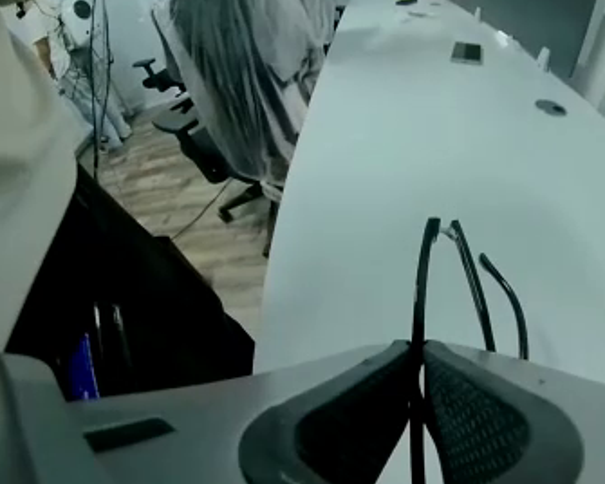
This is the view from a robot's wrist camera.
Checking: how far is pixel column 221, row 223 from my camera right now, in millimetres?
1580 mm.

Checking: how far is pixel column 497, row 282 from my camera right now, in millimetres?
212 mm.

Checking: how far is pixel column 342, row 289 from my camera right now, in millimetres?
264 mm.

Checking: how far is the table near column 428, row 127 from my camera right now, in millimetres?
375 mm.

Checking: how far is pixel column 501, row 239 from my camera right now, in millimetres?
233 mm.

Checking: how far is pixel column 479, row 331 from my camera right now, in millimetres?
197 mm.

